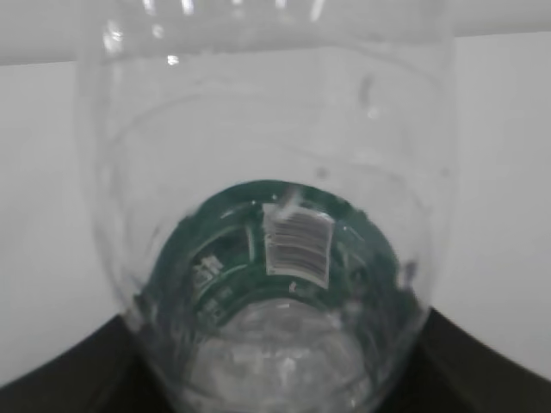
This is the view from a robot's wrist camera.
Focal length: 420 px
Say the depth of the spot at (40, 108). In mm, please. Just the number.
354
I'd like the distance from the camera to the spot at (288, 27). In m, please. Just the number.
0.40
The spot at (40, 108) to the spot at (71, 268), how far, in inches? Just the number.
8
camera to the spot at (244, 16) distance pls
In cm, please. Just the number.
40
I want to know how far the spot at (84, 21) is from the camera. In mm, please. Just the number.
415
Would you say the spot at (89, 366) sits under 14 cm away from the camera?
yep
